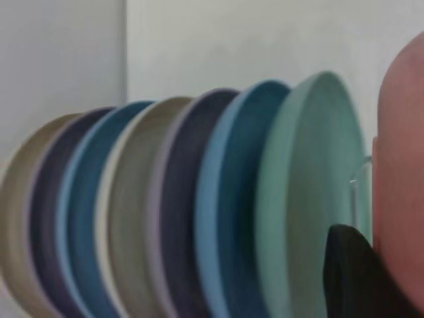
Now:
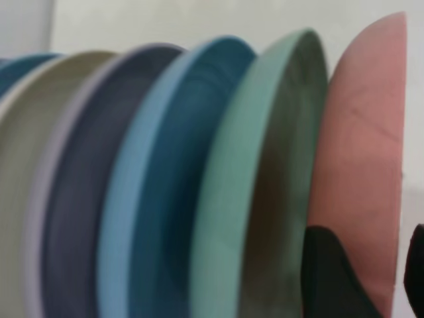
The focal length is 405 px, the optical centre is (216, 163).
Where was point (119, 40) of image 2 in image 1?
[189, 81]
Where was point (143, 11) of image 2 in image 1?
[208, 56]
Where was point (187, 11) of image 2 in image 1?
[244, 53]
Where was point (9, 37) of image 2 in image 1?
[100, 85]
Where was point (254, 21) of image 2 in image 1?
[301, 57]
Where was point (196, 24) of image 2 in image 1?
[252, 64]
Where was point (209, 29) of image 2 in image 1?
[263, 67]
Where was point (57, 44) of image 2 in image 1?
[139, 88]
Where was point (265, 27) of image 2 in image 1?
[310, 61]
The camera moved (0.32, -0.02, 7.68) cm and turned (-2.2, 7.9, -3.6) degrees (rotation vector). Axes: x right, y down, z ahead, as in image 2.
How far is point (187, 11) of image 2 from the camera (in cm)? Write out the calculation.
Same point in image 1: (244, 53)
Lens distortion: small
Corrected for the turn = (244, 53) rotated by (2.2, -7.9, 3.6) degrees = (196, 36)
Shift in y = 36 - 11 = 25 px
Pixels from centre = 36 - 163 = -127 px
Depth = (focal length * move down - pixels from centre * move ahead) / shift = (405 * (-0.02) - (-127) * 7.68) / 25 = (-8.1 - (-975.36)) / 25 = 967.26 / 25 = 38.7 cm
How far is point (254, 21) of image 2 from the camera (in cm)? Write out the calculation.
Same point in image 1: (301, 57)
Lens distortion: small
Corrected for the turn = (301, 57) rotated by (2.2, -7.9, 3.6) degrees = (251, 46)
Shift in y = 46 - 21 = 25 px
Pixels from centre = 46 - 163 = -117 px
Depth = (focal length * move down - pixels from centre * move ahead) / shift = (405 * (-0.02) - (-117) * 7.68) / 25 = (-8.1 - (-898.56)) / 25 = 890.46 / 25 = 35.6 cm
